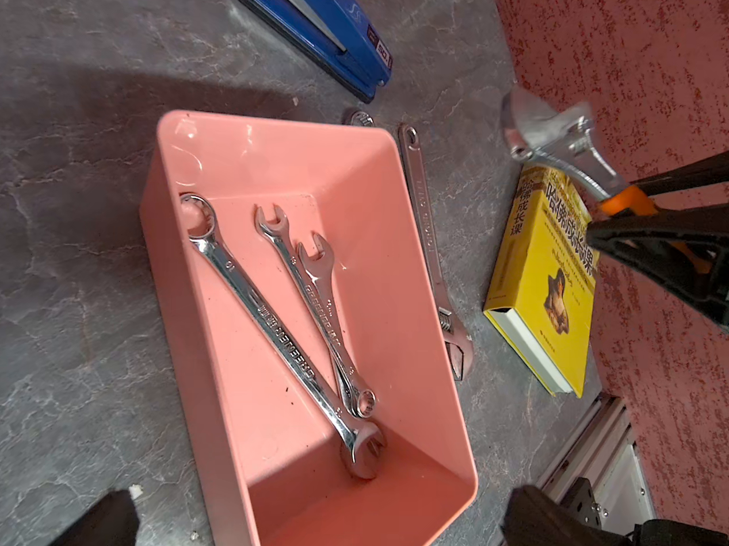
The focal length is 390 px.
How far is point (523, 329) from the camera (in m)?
0.429
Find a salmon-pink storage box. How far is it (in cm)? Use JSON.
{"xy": [320, 535], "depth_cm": 24.5}
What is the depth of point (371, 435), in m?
0.295
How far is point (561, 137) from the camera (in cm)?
21.6
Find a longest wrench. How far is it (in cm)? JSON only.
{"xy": [458, 341], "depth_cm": 38.4}
